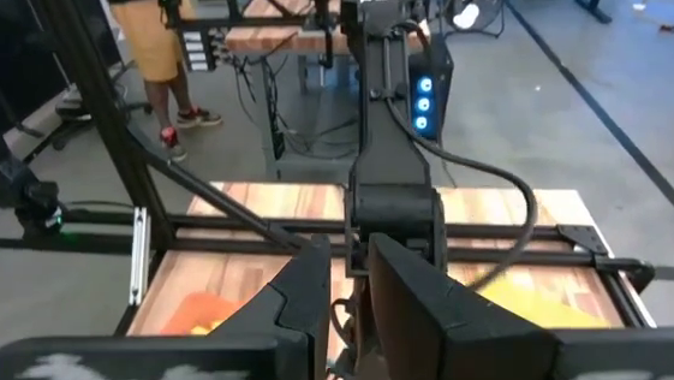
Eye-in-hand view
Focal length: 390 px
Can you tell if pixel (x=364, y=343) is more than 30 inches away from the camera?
no
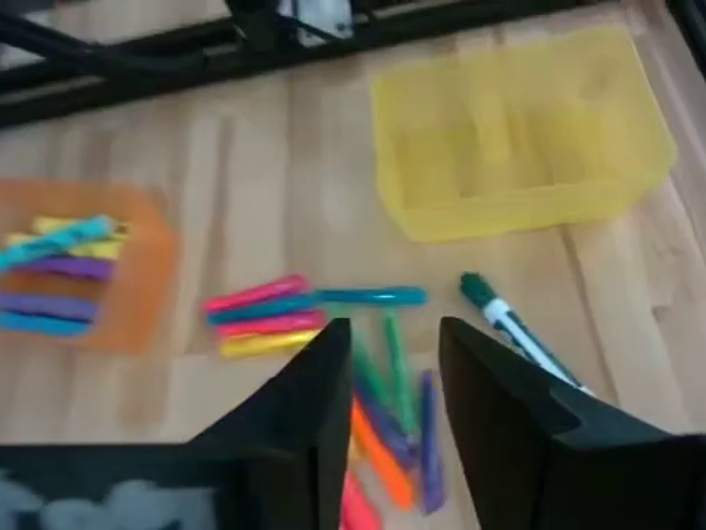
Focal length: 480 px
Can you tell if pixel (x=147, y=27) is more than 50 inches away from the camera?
no
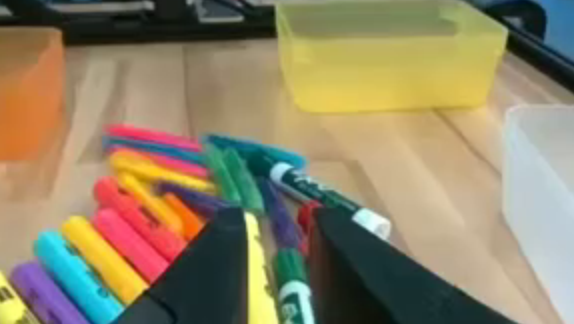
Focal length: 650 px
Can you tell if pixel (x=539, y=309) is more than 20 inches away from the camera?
no
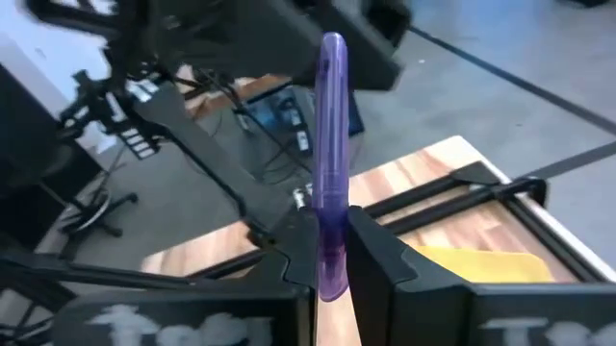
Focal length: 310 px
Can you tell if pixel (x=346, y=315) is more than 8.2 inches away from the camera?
yes
